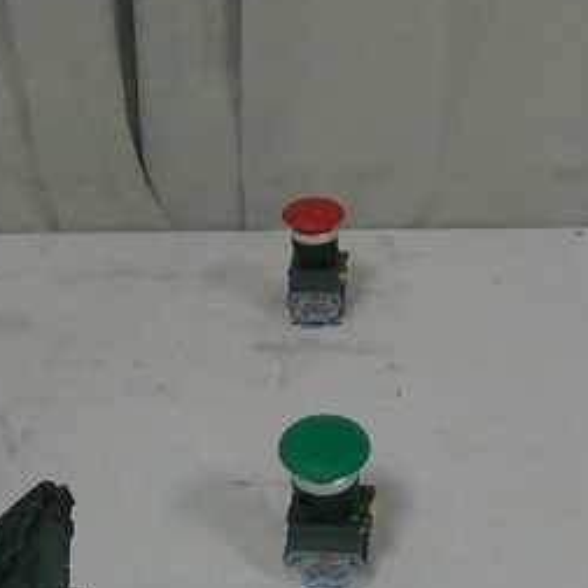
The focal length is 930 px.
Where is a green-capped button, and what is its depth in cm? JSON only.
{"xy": [325, 446], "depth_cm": 38.7}
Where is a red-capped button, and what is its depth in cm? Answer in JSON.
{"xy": [316, 213], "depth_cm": 57.6}
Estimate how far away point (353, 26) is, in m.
0.602
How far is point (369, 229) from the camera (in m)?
0.711
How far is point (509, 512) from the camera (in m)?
0.459
